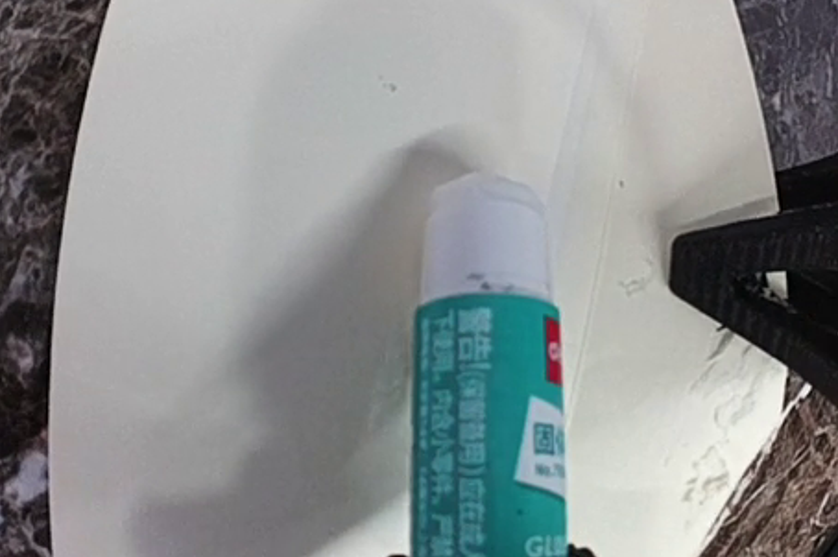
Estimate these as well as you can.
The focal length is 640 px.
<question>What width must the gripper clear to close on the white cap at pixel <484, 231>, in cm? Digits only.</question>
<answer>1.8</answer>
<question>How far does the camera sit from the glue stick at pixel <488, 552>, in cm? Digits only.</question>
<answer>7.5</answer>
<question>Depth reading at the white cap at pixel <484, 231>, in cm? Digits only.</question>
<answer>9.2</answer>
